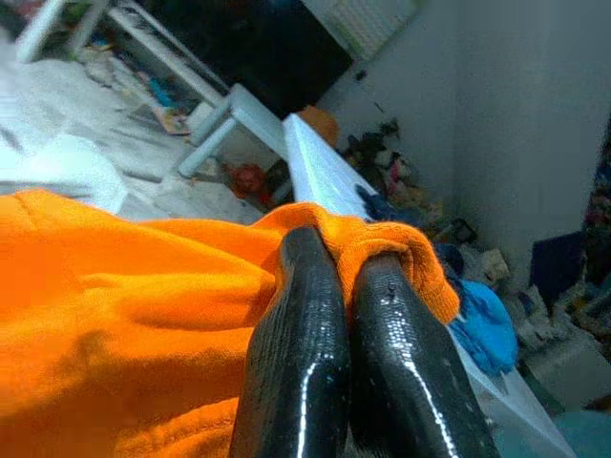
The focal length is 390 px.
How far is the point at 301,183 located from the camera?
2.527 ft

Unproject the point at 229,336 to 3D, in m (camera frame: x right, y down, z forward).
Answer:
(-0.019, 0.026, 0.094)

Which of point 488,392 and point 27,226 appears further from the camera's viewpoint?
point 488,392

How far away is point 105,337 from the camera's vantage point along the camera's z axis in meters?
0.085

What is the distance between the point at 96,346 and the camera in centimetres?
8.4

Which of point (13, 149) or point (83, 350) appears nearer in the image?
point (83, 350)

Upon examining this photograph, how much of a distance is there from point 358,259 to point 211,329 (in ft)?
0.142

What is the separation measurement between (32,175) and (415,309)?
132.9 cm

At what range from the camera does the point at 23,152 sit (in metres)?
1.132

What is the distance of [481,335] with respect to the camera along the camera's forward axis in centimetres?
72.9

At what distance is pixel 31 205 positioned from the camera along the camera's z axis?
11.0cm

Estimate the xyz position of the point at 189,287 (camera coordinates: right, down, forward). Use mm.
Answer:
(-29, 15, 96)

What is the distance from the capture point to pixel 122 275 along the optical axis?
103 mm

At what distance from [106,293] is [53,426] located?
0.102 feet

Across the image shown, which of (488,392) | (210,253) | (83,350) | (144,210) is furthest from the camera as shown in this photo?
(144,210)

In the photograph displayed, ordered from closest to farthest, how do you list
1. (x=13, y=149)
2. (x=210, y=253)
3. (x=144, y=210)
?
1. (x=210, y=253)
2. (x=13, y=149)
3. (x=144, y=210)

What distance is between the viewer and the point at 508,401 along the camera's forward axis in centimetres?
67.9

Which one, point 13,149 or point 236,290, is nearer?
point 236,290

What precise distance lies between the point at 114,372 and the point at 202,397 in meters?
0.020

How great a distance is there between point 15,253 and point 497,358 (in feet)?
2.558

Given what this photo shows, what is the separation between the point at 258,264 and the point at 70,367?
0.053 meters

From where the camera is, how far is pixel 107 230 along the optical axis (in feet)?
0.347

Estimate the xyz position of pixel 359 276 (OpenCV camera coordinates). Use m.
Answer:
(0.010, 0.009, 0.071)
